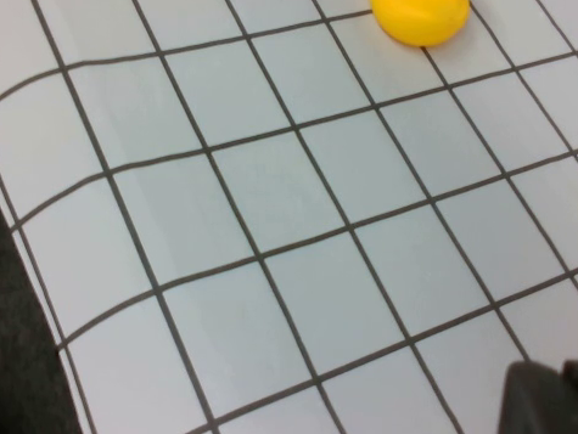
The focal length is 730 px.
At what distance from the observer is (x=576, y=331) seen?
0.929 ft

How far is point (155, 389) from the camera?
0.743 feet

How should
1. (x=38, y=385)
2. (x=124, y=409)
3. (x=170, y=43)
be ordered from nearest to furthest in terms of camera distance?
(x=124, y=409), (x=170, y=43), (x=38, y=385)

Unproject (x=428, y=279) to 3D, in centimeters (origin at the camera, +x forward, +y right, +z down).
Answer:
(27.4, 5.1, 2.3)

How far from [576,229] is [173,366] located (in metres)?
0.176

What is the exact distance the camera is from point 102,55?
0.911 feet

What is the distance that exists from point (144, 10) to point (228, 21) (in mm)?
35

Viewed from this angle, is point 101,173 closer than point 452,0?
Yes

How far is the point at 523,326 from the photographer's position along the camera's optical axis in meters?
0.277

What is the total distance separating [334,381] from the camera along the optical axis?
24.4 centimetres

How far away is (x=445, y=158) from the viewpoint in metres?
0.304

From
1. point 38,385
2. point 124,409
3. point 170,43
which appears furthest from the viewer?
point 38,385

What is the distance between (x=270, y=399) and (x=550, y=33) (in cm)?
23.4

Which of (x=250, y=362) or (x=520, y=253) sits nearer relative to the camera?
(x=250, y=362)

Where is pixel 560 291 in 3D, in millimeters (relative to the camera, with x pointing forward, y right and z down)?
(290, 104, 29)

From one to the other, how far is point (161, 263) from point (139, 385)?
4.1 cm

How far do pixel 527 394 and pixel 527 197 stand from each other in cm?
21.7

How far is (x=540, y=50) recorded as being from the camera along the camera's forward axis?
353mm

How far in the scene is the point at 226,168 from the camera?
27.0 cm

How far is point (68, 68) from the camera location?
0.270 metres

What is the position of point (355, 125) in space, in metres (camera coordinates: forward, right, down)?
(0.299, 0.027, -0.037)

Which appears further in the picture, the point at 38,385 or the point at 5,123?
the point at 38,385

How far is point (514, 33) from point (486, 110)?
0.177ft
